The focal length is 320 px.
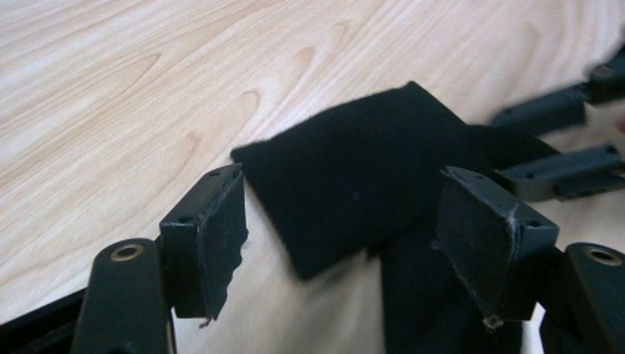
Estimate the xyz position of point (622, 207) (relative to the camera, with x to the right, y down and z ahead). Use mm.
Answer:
(156, 15, 160)

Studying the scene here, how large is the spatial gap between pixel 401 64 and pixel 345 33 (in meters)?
0.04

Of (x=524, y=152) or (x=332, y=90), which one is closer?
(x=524, y=152)

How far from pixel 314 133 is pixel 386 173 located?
0.04 meters

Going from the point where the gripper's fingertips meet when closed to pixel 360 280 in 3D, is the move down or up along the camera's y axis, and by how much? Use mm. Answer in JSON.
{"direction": "down", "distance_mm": 36}

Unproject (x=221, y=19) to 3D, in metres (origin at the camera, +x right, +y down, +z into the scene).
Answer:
(-0.060, -0.104, 0.211)

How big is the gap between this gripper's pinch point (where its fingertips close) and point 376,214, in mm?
25

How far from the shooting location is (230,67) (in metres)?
0.19

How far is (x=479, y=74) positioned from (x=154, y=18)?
0.21 metres

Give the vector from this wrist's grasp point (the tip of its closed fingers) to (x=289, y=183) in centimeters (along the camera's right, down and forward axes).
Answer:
(-2.0, -0.5, 2.6)

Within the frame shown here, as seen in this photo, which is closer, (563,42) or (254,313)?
(254,313)

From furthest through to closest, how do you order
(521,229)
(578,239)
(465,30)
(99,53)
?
(465,30)
(99,53)
(578,239)
(521,229)

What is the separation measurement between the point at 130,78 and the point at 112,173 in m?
0.06

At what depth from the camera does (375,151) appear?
0.14m

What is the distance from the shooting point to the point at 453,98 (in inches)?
7.44

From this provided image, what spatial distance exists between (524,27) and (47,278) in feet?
1.03

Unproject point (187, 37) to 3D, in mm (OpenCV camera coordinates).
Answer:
(-79, -88, 201)

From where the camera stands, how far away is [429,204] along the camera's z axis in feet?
0.44

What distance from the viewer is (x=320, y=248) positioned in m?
0.13

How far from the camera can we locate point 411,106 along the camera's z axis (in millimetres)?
168

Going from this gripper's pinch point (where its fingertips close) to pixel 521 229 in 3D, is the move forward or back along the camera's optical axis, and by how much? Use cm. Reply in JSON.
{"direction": "back", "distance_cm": 5.3}

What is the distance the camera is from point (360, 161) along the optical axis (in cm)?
14.3

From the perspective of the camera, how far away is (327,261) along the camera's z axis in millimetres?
133

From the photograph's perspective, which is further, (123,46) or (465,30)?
(465,30)

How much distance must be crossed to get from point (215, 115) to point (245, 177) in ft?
0.15

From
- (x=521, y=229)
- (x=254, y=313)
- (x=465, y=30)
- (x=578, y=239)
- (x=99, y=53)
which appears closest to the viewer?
(x=521, y=229)

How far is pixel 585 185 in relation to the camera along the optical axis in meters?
0.13
